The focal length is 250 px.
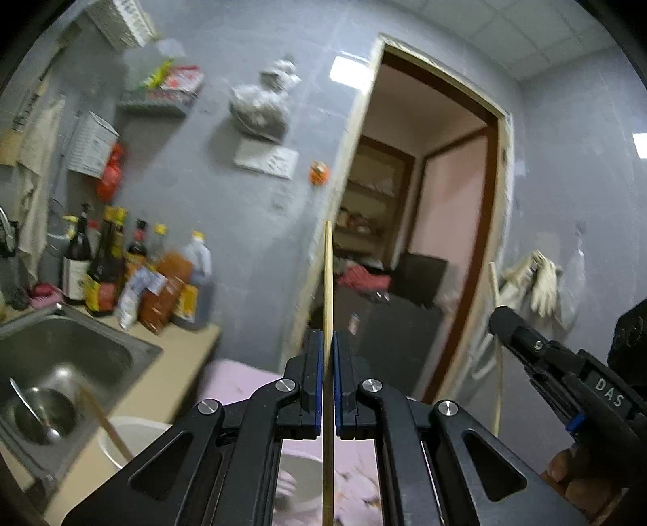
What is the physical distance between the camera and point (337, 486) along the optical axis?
0.800 feet

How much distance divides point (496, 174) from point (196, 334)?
1.318 m

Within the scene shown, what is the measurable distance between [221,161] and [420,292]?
1.241 metres

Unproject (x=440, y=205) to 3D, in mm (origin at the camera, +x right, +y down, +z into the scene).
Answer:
(819, -479, 1575)

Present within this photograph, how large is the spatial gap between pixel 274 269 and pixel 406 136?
197.6cm

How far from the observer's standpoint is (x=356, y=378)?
0.086m

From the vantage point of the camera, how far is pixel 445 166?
1.587 m

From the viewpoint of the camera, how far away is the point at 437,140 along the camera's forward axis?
1705 mm

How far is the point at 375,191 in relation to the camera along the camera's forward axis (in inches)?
80.74

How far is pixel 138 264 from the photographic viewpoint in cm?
55.7

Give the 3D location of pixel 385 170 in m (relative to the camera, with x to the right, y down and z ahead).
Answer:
(0.547, -0.932, 2.079)

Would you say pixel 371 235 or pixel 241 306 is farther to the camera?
pixel 371 235

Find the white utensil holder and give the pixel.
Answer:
(134, 435)

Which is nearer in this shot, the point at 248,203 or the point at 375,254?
the point at 248,203

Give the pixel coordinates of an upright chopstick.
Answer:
[328,283]

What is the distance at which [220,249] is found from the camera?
2.167 ft

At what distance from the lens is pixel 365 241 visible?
6.915ft

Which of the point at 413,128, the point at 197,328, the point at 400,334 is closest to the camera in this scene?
the point at 197,328

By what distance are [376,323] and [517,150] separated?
1.129 m
